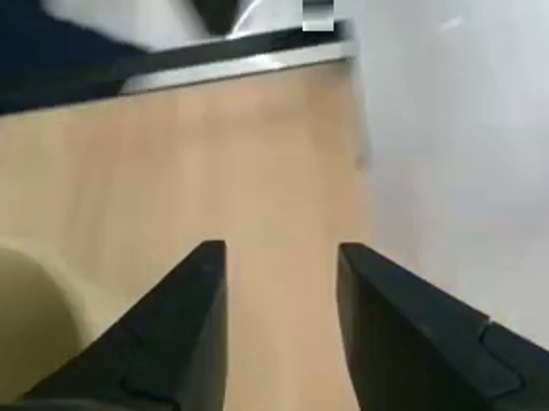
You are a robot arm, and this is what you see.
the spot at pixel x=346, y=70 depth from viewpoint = 30cm
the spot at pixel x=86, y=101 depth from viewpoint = 33cm
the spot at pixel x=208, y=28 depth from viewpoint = 18cm
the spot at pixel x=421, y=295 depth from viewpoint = 9cm
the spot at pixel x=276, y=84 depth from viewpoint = 31cm
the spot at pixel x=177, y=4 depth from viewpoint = 53cm
